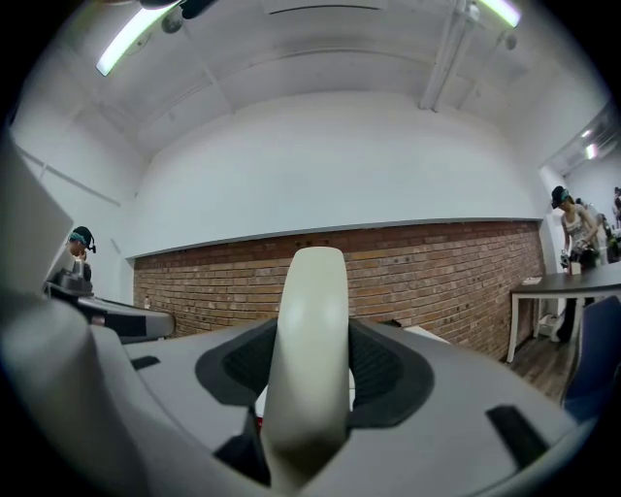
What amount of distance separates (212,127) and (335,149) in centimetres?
154.5

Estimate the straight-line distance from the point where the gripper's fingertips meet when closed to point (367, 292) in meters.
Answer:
0.887

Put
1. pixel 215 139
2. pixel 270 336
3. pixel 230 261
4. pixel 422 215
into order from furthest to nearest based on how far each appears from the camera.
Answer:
pixel 215 139, pixel 230 261, pixel 422 215, pixel 270 336

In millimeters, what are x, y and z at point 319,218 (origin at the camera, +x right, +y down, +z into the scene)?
(43, -177, 870)

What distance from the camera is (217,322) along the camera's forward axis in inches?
37.34

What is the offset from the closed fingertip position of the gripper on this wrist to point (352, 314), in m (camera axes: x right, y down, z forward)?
(0.260, 0.369, 0.758)

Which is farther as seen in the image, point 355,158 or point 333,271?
point 355,158

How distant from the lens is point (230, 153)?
1069 millimetres

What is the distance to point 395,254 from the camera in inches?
35.97

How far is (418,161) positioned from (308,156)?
86.0 centimetres

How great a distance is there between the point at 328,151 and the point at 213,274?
50.96 inches

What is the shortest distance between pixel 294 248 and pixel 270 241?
190 millimetres

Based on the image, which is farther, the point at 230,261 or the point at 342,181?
the point at 230,261

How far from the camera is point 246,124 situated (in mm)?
1143

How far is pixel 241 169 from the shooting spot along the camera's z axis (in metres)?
1.014

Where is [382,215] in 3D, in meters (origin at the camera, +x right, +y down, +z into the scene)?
(0.428, -0.197, 0.834)

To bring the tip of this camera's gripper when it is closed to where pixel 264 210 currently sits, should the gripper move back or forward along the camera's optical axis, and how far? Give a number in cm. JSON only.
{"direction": "forward", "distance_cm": 81.4}

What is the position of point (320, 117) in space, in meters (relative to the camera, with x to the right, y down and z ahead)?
(0.073, -1.185, 1.073)

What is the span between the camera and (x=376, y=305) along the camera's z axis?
0.860 meters

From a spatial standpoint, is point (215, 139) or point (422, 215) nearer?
point (422, 215)

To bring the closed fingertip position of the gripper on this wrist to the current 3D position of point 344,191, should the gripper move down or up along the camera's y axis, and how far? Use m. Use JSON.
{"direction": "up", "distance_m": 0.414}

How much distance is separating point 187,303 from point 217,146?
59.21 inches

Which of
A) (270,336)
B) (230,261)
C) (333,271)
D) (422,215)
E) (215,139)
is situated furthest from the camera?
(215,139)

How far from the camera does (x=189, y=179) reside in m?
1.083

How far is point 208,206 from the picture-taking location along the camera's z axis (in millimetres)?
986

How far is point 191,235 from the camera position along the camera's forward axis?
963 millimetres

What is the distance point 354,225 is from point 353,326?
83.0cm
